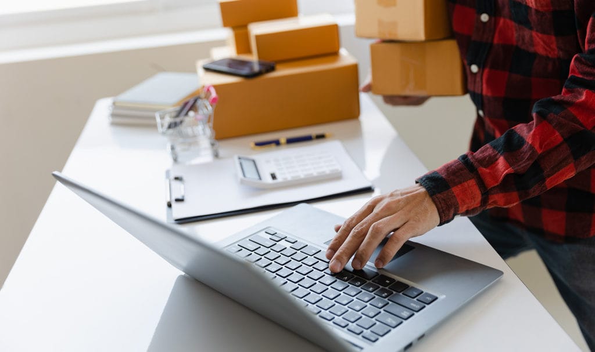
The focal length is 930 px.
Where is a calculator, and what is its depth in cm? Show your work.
Pixel: (286, 169)
Opposite edges: (237, 171), (340, 165)
Apparent span = √((340 − 237)² + (171 − 165)²) = 103 px
Real span ≈ 15.8 cm
Distance from the camera = focal length × real span ÷ apparent span = 930 × 15.8 ÷ 103 = 142.7 cm
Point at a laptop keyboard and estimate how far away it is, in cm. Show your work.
Pixel: (329, 290)
Opposite edges: (229, 245), (410, 318)
Apparent span = √((410 − 229)² + (318 − 245)²) = 195 px
Real span ≈ 23.4 cm
Distance from the camera = focal length × real span ÷ apparent span = 930 × 23.4 ÷ 195 = 111.6 cm
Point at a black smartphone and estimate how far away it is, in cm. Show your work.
Pixel: (240, 67)
Opposite edges: (202, 66), (274, 68)
Apparent span = √((274 − 202)² + (68 − 66)²) = 72 px
Real span ≈ 12.8 cm
Distance from the camera = focal length × real span ÷ apparent span = 930 × 12.8 ÷ 72 = 165.3 cm
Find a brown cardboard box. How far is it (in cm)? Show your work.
Pixel: (286, 95)
Opposite edges: (215, 108), (357, 83)
Apparent span = √((357 − 215)² + (108 − 83)²) = 144 px
Real span ≈ 25.4 cm
Distance from the camera = focal length × real span ÷ apparent span = 930 × 25.4 ÷ 144 = 164.0 cm
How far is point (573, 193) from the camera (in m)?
1.38
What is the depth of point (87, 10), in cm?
215.8
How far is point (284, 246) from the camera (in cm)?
121.2
